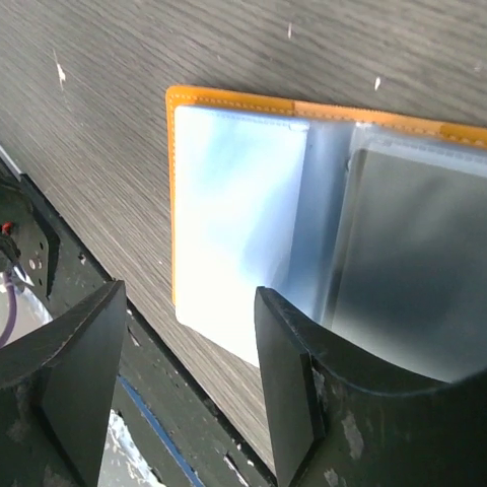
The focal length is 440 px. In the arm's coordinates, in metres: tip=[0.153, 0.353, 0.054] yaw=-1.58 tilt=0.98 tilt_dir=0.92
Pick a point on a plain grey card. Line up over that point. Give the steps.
Plain grey card: at (459, 248)
Spot straight below the gripper: (243, 273)
Offset right in the image ≈ 0.070 m
Offset up in the image ≈ 0.030 m
Image right, in the arm's axes = (cos(yaw), sin(yaw)) = (cos(-1.58), sin(-1.58)) = (-0.009, -1.000)
Image up, in the arm's axes = (-sin(yaw), cos(yaw)) = (1.000, -0.009)
Move = offset right × image right + offset up × image up = 0.070 × (-0.009, -1.000) + 0.030 × (1.000, -0.009) = (0.029, -0.070) m
Goal = tip + move = (0.153, 0.353) + (0.029, -0.070) = (0.182, 0.283) m
Length of the move = √(0.029² + (-0.070)²) = 0.076 m
Lined up already (within 0.02 m)? 0.076 ≥ 0.02, so no
